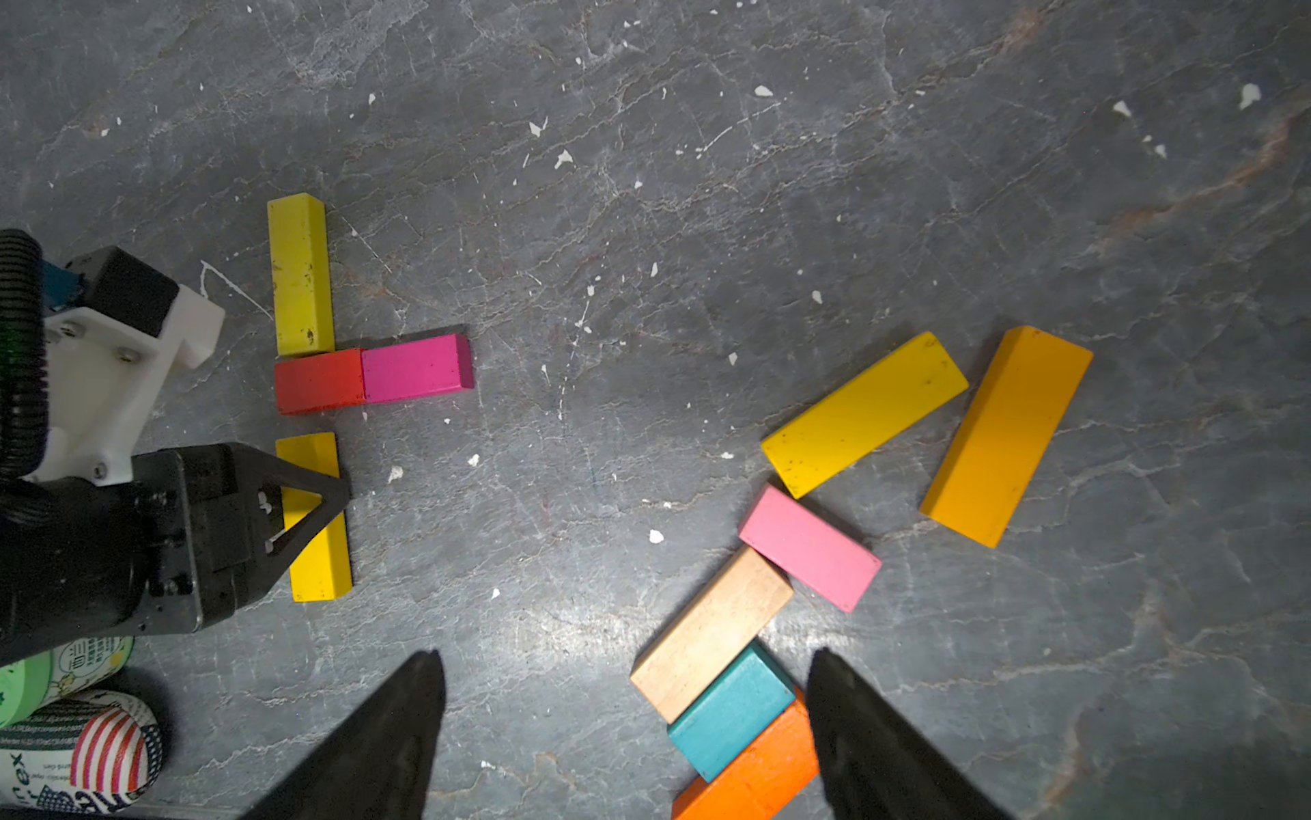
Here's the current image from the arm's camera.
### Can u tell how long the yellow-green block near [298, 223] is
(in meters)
around 0.090 meters

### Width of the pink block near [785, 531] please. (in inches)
around 1.1 inches

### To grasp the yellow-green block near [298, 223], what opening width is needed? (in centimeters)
around 3.2 centimeters

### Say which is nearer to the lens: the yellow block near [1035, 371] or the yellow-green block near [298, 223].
the yellow block

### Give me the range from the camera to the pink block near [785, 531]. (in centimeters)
around 22.3 centimeters

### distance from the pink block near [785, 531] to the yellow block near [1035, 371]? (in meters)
around 0.129 meters

